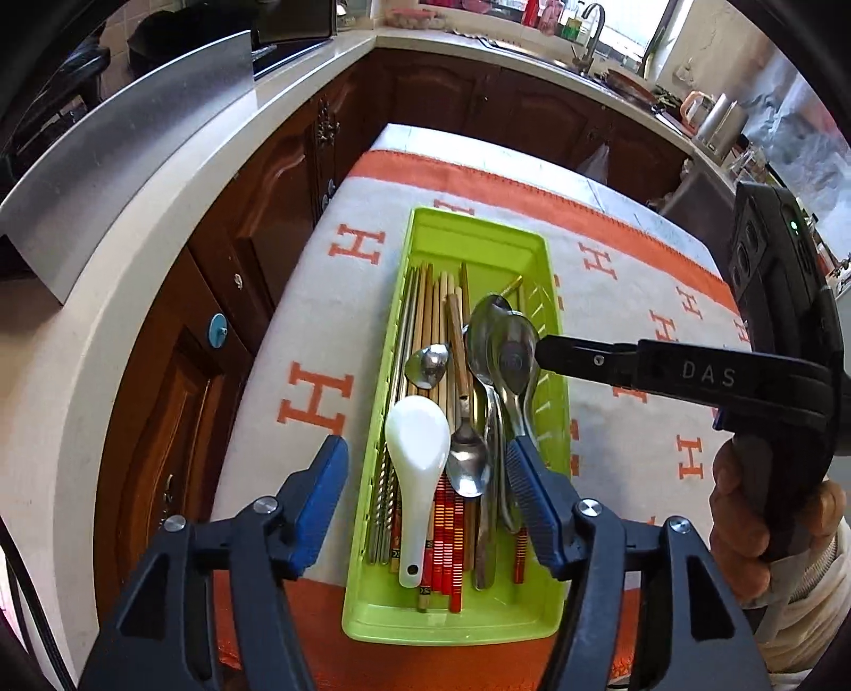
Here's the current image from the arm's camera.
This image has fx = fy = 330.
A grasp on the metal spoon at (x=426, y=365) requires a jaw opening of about 3.5 cm.
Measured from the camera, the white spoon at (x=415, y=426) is 19.2 cm away.
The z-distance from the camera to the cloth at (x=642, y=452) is 23.2 cm.
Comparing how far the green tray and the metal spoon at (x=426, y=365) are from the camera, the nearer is the green tray.
